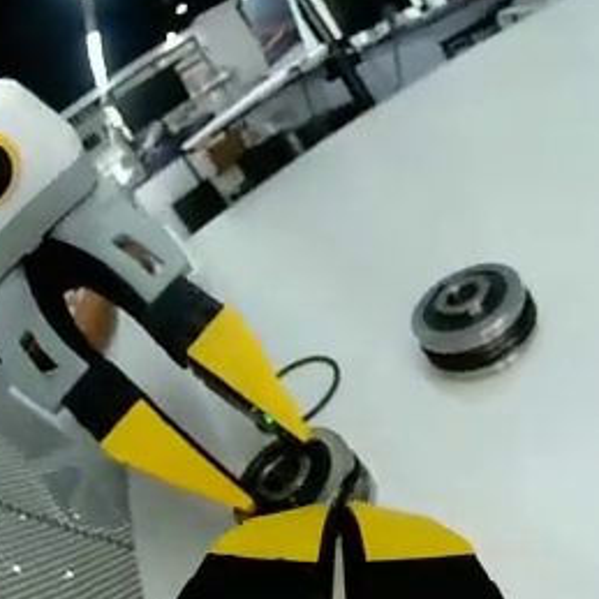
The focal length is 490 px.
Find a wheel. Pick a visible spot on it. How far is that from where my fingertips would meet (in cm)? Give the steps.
Where the fingertips would meet: pixel (355, 485), depth ≈ 12.5 cm
Wheel: pixel (477, 313), depth ≈ 15.8 cm
Ahead = object depth - fingertip depth = 15.8 - 12.5 = 3.3 cm
Right of the fingertips ≈ 4.1 cm
Down from the fingertips ≈ -4.5 cm
Total distance = sqrt(ahead^2 + right^2 + down^2) = sqrt(3.3^2 + 4.1^2 + (-4.5)^2) = 6.9 cm
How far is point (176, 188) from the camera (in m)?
3.301
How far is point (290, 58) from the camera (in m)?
0.771
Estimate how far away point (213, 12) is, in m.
4.129
